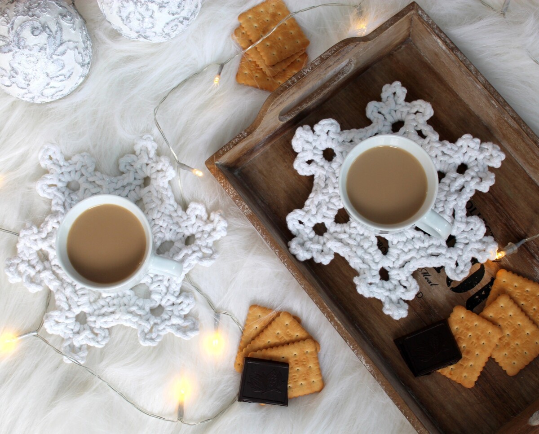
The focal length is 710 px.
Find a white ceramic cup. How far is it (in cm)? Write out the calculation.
Pixel: (148, 255)
Edge pixels: (60, 223), (180, 275)
Size in the image = √((180 − 60)² + (275 − 223)²) = 131 px
Physical size ≈ 10.9 cm
Distance from the camera = focal length × physical size ÷ size in the image = 710 × 10.9 ÷ 131 = 59.1 cm
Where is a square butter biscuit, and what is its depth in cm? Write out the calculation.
Pixel: (471, 345)
Edge pixels: (464, 387), (474, 313)
Size in the image = √((474 − 464)² + (387 − 313)²) = 75 px
Physical size ≈ 6.4 cm
Distance from the camera = focal length × physical size ÷ size in the image = 710 × 6.4 ÷ 75 = 60.6 cm
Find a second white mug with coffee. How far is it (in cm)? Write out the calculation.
Pixel: (108, 245)
Edge pixels: (60, 224), (180, 275)
Size in the image = √((180 − 60)² + (275 − 224)²) = 130 px
Physical size ≈ 10.9 cm
Distance from the camera = focal length × physical size ÷ size in the image = 710 × 10.9 ÷ 130 = 59.5 cm
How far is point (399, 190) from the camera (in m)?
0.589
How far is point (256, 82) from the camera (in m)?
0.669
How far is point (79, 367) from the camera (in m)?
0.667
